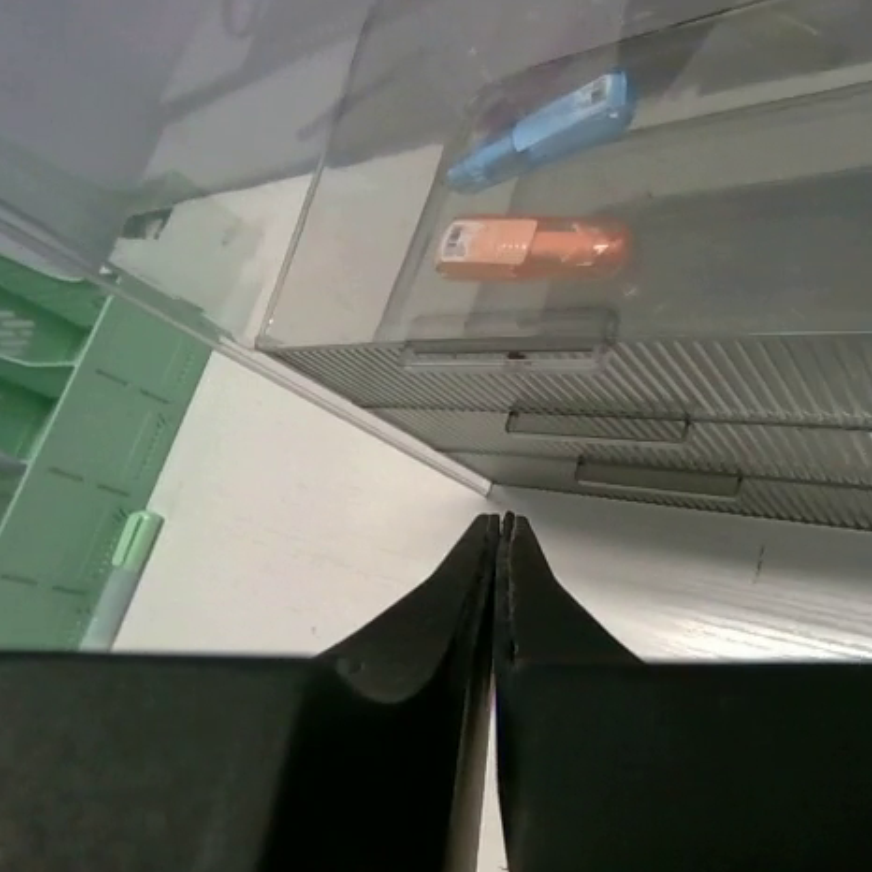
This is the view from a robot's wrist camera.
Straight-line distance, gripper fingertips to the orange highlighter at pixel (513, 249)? approx 15.4 centimetres
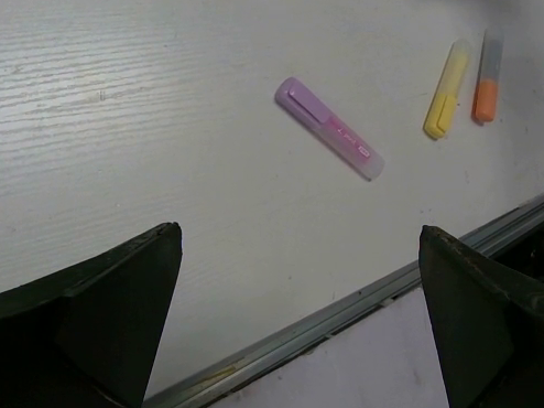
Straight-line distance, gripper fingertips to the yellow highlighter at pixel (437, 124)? approx 32.0 centimetres
